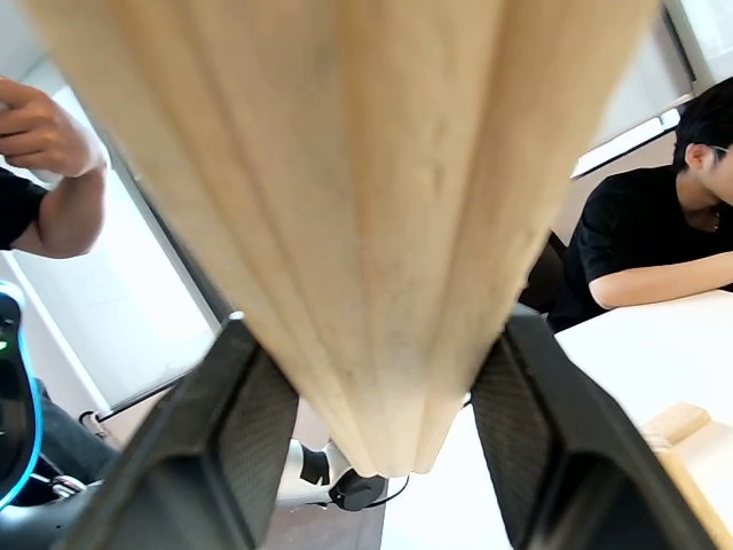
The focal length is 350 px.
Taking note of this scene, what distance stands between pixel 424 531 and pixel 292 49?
1.868ft

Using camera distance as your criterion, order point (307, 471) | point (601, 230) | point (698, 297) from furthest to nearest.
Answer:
point (601, 230), point (698, 297), point (307, 471)

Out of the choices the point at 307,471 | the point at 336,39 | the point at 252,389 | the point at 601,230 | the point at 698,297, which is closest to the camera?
the point at 336,39

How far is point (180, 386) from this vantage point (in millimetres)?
60

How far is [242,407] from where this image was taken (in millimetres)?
61

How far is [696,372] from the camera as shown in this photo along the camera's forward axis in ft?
1.66

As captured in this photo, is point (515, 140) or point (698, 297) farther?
point (698, 297)

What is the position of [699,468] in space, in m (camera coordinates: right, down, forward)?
(0.360, 0.197, 0.378)

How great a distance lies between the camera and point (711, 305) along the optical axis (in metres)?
0.63

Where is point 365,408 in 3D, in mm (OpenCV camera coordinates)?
(-2, 28, 84)

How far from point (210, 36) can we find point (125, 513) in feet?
0.19

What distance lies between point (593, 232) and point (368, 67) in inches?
39.85

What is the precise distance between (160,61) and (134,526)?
5.8 centimetres

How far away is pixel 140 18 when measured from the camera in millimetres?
35

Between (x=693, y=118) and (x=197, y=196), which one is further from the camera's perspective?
(x=693, y=118)

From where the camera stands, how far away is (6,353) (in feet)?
0.63

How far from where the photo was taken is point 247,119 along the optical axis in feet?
0.13

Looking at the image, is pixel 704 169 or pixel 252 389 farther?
pixel 704 169

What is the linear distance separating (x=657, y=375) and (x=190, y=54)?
0.70m

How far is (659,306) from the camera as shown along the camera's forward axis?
2.331ft

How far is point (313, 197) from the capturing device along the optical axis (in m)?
0.05

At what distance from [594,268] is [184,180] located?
97.7cm

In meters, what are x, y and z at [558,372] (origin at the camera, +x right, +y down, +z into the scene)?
(0.032, 0.014, 0.061)
